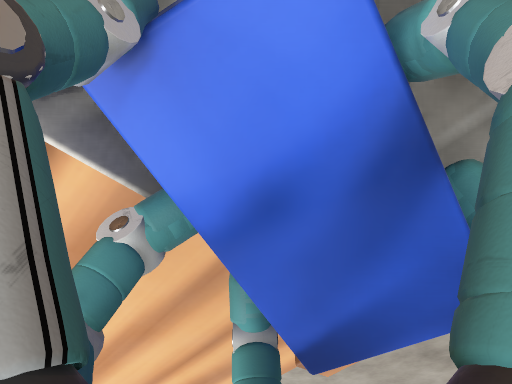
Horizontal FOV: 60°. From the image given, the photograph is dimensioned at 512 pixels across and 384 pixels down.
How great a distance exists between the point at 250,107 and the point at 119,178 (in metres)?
0.057

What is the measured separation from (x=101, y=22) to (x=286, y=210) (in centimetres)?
6.8

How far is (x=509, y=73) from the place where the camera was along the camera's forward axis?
6.3cm

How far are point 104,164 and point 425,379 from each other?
267.5cm

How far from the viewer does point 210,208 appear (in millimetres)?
127

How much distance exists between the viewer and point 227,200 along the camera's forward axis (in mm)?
125

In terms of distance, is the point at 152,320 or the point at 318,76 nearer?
the point at 318,76

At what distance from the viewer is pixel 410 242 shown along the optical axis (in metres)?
0.130

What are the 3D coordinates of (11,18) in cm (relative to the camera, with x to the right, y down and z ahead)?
(-3.3, -2.4, 6.1)

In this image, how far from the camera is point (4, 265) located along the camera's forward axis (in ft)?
0.146

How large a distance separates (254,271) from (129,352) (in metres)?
0.242

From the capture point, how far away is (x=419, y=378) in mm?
2410

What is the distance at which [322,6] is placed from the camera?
0.097 m

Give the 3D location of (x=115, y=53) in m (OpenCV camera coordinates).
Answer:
(-0.028, -0.028, 0.090)

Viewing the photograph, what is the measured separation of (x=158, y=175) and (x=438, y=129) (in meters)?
0.125

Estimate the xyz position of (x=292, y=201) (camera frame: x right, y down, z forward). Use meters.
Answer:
(0.010, 0.003, 0.124)

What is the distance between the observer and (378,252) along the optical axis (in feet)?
0.434

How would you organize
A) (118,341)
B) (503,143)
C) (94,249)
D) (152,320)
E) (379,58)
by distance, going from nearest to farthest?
1. (503,143)
2. (379,58)
3. (94,249)
4. (152,320)
5. (118,341)

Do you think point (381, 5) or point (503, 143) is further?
point (381, 5)

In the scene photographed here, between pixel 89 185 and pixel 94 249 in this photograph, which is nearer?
pixel 94 249

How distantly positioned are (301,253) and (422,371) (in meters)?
2.548

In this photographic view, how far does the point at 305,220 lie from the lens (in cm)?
12.8

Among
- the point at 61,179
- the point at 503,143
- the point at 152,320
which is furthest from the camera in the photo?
the point at 152,320
